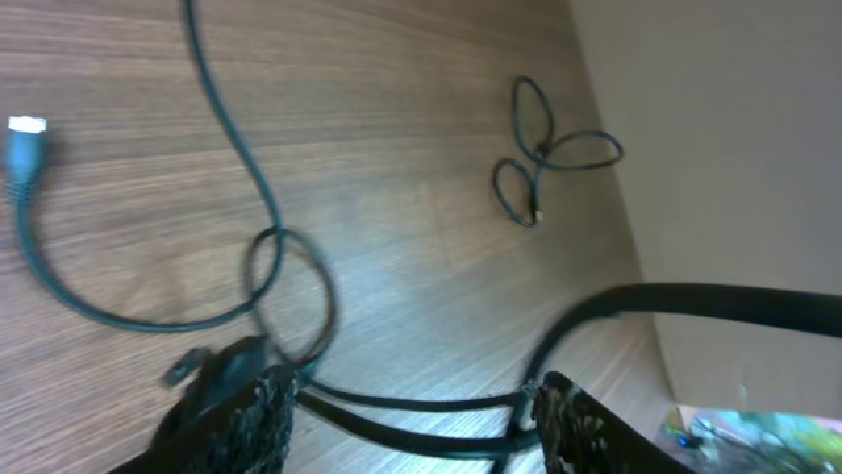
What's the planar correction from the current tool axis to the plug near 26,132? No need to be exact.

left 0.21 meters, up 0.02 meters

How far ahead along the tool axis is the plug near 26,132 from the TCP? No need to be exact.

0.16 meters

